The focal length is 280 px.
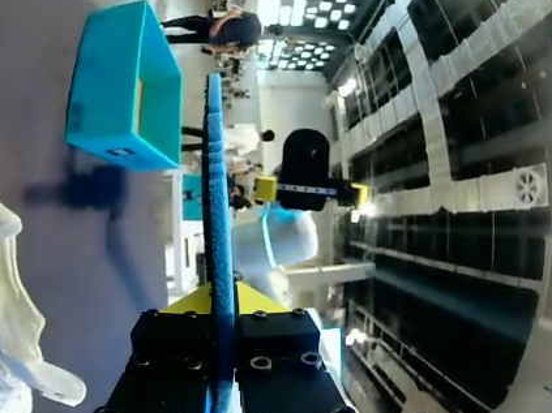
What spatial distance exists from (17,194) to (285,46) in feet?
26.147

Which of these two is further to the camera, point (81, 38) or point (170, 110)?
point (170, 110)

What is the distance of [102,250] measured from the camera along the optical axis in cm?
51.1

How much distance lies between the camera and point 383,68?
559.8 cm

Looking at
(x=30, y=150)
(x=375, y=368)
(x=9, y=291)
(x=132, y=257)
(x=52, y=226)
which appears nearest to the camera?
(x=9, y=291)

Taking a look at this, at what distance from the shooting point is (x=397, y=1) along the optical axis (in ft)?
14.532

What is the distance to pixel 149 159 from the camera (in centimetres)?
57.6

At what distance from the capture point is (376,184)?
20.912 feet

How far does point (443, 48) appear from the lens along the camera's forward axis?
12.101 ft

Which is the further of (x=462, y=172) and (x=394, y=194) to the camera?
(x=394, y=194)

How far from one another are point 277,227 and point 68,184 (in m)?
0.402

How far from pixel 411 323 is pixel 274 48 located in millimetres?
7532

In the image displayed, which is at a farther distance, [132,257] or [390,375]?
[390,375]

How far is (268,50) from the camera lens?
267.65 inches

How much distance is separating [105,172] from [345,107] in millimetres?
7637

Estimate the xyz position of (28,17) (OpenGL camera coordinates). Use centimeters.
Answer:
(-34.6, 27.0, -20.0)

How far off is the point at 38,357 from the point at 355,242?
7.446 metres

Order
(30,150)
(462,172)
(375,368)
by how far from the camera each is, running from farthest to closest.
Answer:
1. (375,368)
2. (462,172)
3. (30,150)

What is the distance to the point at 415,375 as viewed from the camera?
427.5 centimetres

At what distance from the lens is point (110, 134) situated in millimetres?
373

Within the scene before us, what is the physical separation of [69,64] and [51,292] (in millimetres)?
407

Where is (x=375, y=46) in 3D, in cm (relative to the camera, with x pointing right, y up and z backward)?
(260.6, 377.2, -563.2)

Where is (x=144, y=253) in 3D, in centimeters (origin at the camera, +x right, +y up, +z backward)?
(-40.5, -15.6, -78.6)
